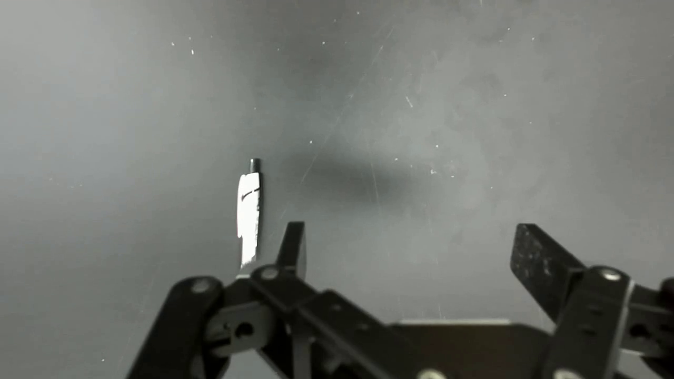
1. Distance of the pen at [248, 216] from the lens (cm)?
27.7 centimeters
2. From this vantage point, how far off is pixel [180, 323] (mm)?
92 millimeters
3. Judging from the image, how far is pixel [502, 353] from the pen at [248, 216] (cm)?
21.7 centimeters
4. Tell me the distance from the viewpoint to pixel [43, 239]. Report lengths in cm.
27.1 centimeters
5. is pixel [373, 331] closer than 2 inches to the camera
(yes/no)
No
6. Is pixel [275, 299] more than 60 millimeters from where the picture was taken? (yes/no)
Yes
